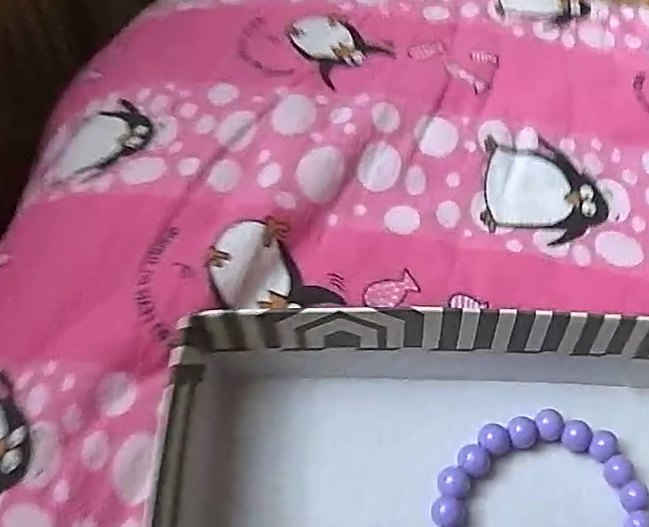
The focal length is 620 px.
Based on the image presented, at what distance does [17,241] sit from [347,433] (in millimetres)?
161

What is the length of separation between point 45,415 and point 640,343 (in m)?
0.19

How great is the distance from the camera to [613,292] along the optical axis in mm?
209

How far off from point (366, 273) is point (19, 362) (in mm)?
128

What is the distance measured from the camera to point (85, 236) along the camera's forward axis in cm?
22.8

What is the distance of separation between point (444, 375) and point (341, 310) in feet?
0.14

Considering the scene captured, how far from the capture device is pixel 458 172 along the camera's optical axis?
0.799ft

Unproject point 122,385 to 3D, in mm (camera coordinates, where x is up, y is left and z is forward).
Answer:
(-36, 66, 192)

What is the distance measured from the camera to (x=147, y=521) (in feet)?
0.43

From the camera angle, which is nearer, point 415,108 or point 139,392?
point 139,392

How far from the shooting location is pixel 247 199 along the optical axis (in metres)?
0.23

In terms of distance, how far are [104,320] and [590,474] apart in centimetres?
16.7

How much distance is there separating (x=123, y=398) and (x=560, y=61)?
0.799 ft

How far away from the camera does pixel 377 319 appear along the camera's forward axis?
17.1 cm

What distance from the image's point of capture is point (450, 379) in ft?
0.61

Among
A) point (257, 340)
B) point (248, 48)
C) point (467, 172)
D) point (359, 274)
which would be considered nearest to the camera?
point (257, 340)

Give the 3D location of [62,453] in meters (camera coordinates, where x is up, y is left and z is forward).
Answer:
(-0.053, 0.085, 0.177)

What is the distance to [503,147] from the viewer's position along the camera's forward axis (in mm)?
250

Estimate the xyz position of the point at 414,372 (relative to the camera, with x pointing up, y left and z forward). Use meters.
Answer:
(-0.033, -0.027, 0.185)

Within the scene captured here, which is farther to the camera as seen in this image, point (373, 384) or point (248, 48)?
point (248, 48)

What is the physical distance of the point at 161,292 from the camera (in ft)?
0.69

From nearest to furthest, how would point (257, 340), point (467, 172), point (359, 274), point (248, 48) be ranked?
point (257, 340)
point (359, 274)
point (467, 172)
point (248, 48)
